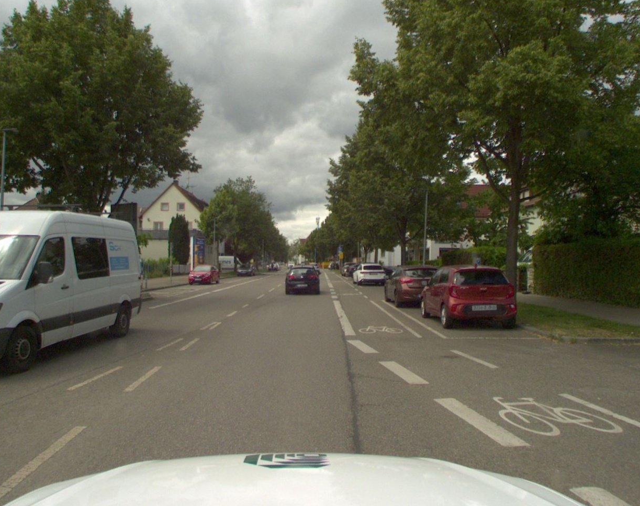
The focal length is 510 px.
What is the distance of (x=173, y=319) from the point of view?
13999 mm

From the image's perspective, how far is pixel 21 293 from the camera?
7250 millimetres

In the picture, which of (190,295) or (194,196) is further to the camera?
(194,196)

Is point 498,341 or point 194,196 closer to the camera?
point 498,341

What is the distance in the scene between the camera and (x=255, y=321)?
44.8 ft

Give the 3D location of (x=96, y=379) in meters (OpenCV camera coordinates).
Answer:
(-3.12, 1.72, 6.75)

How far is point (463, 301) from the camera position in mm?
11839

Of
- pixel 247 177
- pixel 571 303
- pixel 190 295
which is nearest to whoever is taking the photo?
pixel 571 303

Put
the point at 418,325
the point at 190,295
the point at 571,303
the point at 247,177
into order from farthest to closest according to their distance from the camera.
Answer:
the point at 247,177, the point at 190,295, the point at 571,303, the point at 418,325

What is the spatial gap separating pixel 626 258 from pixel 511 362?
10099 millimetres

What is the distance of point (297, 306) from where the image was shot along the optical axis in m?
18.4

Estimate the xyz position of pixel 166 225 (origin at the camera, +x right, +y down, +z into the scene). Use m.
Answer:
(-19.56, -3.38, 62.44)

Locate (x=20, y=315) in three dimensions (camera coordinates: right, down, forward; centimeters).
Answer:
(-449, 92, 721)

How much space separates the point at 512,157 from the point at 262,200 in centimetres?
5275

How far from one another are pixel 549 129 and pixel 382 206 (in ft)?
62.3

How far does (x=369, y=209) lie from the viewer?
32.2 metres

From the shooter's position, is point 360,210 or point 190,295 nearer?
point 190,295

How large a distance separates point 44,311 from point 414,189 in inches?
1111

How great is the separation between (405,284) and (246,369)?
10.9 meters

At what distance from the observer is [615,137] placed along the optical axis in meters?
12.7

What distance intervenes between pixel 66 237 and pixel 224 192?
157 ft

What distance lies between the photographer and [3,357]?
718 cm

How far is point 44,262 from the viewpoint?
26.6 ft
